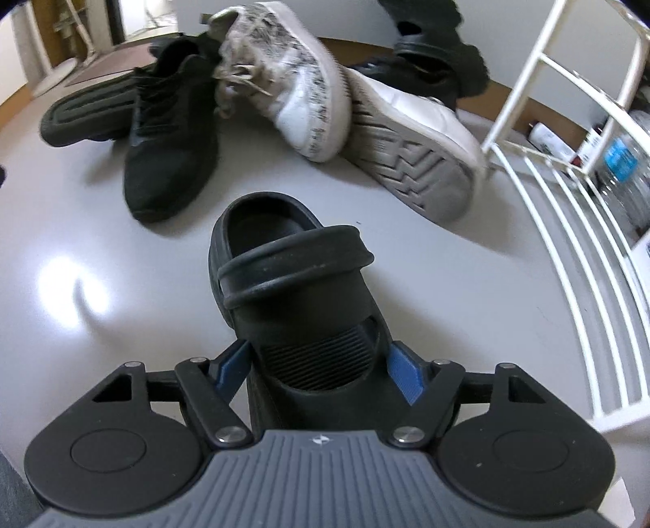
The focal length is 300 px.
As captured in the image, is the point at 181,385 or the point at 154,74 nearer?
the point at 181,385

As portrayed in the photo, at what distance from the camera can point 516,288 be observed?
290 millimetres

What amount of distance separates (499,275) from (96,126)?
58.2cm

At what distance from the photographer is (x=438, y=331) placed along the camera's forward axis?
10.16 inches

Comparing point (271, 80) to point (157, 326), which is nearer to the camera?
point (157, 326)

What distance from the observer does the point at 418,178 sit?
30.4 centimetres

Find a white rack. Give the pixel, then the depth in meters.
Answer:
[569,228], 0.299 meters

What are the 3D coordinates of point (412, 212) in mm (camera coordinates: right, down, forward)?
(105, -74, 334)

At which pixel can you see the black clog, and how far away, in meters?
[301,284], 0.111 meters

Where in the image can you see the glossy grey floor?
[467, 293]

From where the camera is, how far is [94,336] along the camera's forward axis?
0.739 ft

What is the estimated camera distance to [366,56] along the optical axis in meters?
0.473

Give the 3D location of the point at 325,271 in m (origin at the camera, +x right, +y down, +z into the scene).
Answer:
(0.001, -0.002, 0.110)

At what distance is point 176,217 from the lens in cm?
30.6

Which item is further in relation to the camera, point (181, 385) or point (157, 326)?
point (157, 326)

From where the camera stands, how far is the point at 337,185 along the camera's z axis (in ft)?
1.139

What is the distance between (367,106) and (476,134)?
294mm

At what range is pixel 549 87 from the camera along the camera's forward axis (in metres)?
0.395

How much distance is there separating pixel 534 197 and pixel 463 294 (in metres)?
0.264

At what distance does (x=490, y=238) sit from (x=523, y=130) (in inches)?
16.45
